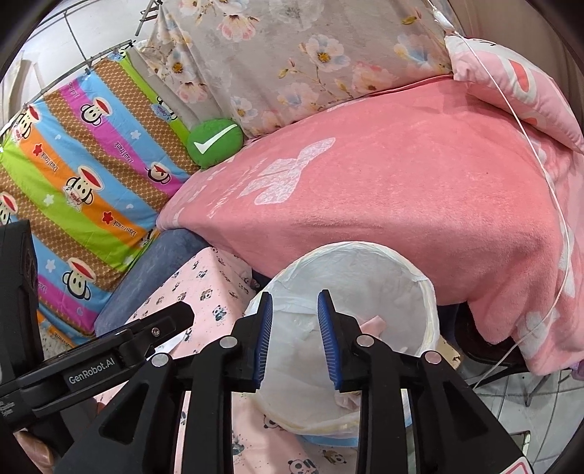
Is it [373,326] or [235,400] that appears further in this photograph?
[373,326]

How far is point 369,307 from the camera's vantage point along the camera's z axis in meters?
0.381

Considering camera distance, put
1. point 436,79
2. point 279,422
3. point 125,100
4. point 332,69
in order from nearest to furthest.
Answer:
1. point 279,422
2. point 436,79
3. point 332,69
4. point 125,100

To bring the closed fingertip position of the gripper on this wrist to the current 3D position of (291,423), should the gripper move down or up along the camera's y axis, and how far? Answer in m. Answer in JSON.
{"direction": "down", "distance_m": 0.133}

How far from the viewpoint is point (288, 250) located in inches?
18.22

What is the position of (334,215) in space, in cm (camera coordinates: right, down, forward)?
(6.3, -4.6, 33.9)

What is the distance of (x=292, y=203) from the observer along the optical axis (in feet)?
1.367

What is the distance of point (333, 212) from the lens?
0.341 meters

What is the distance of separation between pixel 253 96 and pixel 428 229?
1.059 meters

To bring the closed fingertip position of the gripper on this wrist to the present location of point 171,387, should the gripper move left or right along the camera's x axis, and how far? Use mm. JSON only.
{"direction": "left", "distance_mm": 44}

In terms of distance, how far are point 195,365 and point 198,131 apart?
1428 mm

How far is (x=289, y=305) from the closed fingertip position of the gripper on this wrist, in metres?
0.215

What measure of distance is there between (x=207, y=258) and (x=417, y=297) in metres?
0.488

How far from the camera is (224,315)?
35.8 cm

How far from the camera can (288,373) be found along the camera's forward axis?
31.8cm

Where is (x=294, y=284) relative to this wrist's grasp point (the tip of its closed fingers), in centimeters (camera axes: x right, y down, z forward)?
(0.0, 2.2, 20.9)

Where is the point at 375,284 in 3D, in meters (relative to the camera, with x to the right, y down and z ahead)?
(0.125, 0.059, 0.327)

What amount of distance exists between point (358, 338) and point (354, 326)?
1.4 centimetres

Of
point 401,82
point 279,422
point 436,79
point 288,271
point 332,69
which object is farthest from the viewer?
point 332,69

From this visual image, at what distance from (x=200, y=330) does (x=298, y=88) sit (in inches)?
37.98

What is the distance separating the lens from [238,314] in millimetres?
376

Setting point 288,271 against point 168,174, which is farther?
point 168,174

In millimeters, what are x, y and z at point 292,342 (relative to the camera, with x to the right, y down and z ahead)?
(-1, 160, 350)

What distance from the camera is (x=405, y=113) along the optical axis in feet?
1.452

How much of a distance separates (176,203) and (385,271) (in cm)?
108.9

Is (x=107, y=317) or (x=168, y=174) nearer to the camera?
(x=107, y=317)

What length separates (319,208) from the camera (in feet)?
1.186
